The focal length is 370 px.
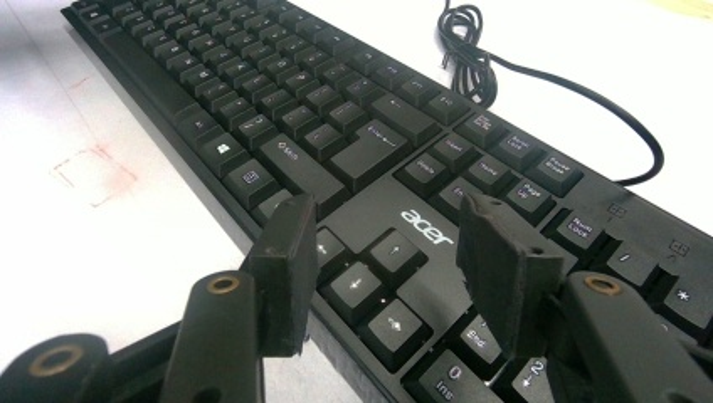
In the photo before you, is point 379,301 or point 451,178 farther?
point 451,178

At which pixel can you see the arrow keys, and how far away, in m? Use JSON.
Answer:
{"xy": [370, 281], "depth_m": 0.127}

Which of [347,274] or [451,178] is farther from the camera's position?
[451,178]

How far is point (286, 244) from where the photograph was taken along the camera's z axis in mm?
76

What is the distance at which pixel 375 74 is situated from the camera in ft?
0.659

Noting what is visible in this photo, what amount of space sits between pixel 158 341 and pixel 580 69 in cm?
28.3

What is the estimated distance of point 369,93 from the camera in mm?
189

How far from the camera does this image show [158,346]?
0.207ft

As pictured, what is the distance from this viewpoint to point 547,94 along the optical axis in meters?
0.224

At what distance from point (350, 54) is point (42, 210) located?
179 millimetres

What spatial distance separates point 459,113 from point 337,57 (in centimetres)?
8.4

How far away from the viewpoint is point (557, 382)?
0.068m

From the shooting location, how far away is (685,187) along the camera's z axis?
181mm

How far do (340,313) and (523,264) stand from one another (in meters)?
0.071

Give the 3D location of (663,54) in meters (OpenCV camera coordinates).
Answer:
(0.218, -0.105, 0.256)

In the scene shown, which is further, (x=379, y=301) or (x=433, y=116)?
(x=433, y=116)

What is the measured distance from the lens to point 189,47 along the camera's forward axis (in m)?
0.228

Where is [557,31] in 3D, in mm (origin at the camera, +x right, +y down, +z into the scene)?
(154, -130, 275)
